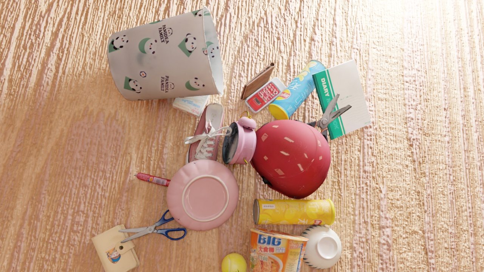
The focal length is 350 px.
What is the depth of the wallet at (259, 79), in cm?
101.7
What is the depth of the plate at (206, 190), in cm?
90.1
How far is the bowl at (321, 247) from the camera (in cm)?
93.2
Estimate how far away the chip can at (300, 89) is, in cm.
104.7
